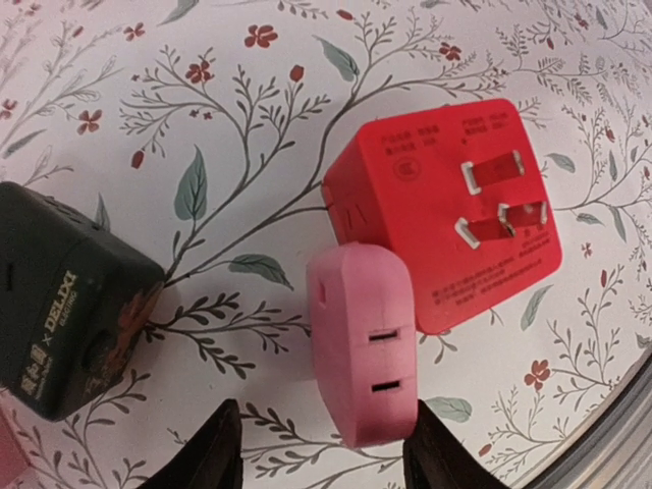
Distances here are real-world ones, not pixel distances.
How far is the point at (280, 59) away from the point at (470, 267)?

128 millimeters

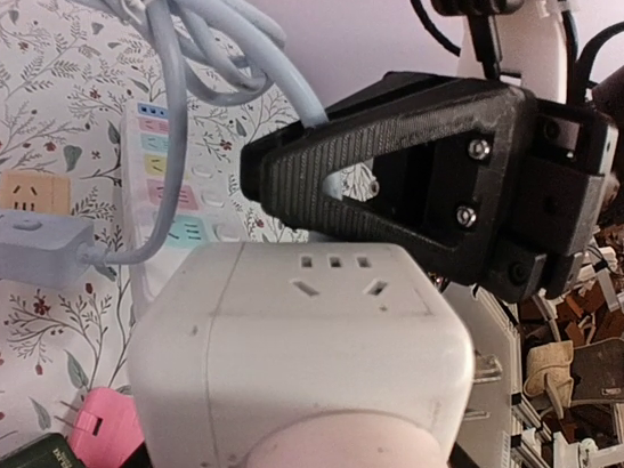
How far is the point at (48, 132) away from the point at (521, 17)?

394 millimeters

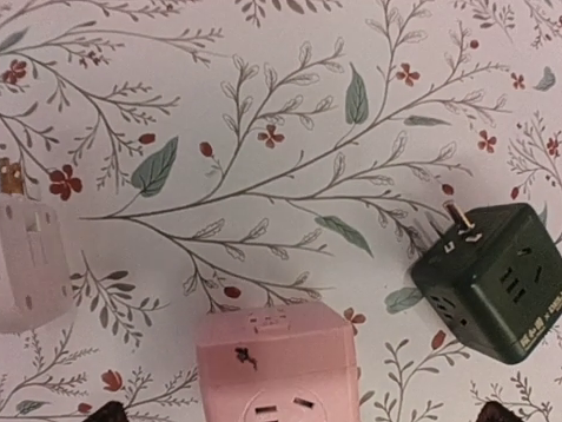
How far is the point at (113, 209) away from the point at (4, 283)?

75 millimeters

